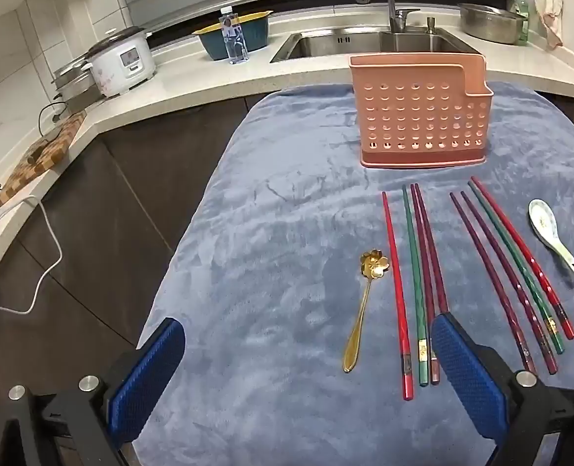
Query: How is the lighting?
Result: Bright and even
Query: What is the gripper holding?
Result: Nothing
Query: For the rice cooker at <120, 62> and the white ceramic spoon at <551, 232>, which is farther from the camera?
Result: The rice cooker
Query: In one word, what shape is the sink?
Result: Rectangular
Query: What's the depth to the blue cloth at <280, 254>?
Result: 32.3 centimetres
